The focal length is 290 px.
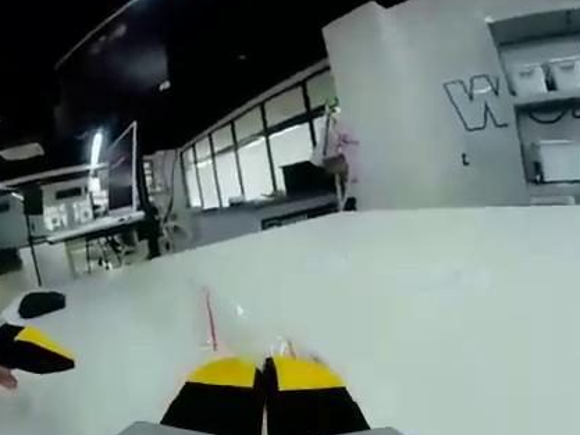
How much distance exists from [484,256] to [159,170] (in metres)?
5.485

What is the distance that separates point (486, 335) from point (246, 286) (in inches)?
13.29

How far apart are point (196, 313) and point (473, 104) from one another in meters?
2.705

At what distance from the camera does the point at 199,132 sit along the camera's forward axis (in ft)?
16.923

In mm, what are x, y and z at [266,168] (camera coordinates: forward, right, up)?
(4693, -373, 784)

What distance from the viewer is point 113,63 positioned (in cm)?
64.5

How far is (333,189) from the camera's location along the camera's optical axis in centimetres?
321.8

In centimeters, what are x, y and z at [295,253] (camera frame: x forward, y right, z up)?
(62.0, 1.2, -7.6)

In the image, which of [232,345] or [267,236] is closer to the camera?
[232,345]

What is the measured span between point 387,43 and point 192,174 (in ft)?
13.884

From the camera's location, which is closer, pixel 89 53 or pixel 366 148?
pixel 89 53

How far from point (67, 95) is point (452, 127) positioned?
271.8 cm

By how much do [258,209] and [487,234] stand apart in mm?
2125

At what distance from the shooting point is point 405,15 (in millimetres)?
2256

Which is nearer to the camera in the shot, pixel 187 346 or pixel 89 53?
pixel 187 346

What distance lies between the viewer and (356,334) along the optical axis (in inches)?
10.11

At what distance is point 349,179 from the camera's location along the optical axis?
2850 mm

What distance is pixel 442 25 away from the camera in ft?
6.708

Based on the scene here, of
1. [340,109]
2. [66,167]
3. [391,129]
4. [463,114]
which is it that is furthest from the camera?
[66,167]

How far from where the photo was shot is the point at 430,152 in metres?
2.383

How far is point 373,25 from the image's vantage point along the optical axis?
2.366 m

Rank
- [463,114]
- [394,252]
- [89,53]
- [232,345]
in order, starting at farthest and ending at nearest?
[463,114] > [89,53] > [394,252] > [232,345]

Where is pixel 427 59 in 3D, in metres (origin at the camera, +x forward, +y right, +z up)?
(2.250, 1.324, 1.463)
